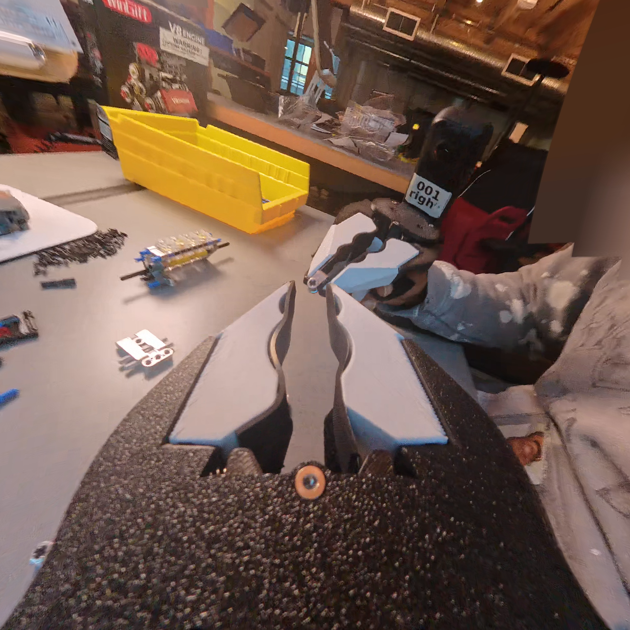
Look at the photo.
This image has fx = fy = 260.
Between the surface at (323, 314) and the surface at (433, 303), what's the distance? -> 144 mm
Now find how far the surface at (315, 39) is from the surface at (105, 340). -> 1052 mm
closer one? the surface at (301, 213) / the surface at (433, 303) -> The surface at (433, 303)
